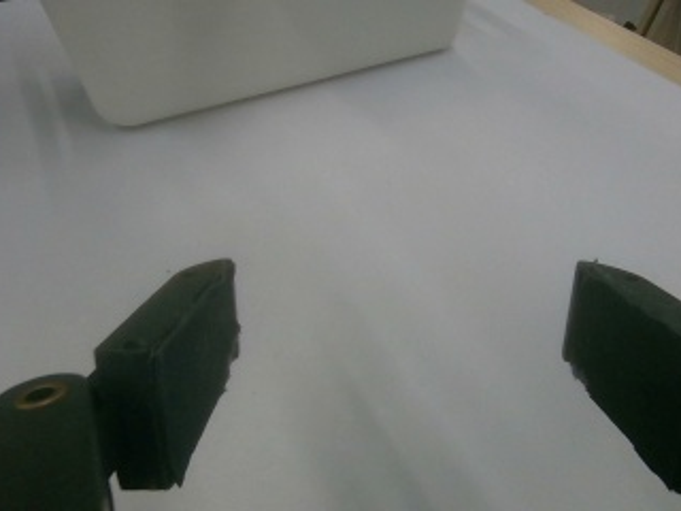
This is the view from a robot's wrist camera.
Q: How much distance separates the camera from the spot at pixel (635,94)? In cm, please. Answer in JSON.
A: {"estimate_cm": 32.4}
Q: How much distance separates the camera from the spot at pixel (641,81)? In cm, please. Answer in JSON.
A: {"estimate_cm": 33.6}
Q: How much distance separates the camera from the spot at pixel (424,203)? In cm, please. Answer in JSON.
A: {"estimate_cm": 24.6}
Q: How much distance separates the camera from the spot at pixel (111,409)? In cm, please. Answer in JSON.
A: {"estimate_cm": 6.6}
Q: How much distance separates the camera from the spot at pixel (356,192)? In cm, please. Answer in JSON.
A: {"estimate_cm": 25.1}
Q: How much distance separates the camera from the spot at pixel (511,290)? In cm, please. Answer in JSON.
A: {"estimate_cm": 20.9}
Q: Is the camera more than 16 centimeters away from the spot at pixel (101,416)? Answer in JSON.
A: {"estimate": false}
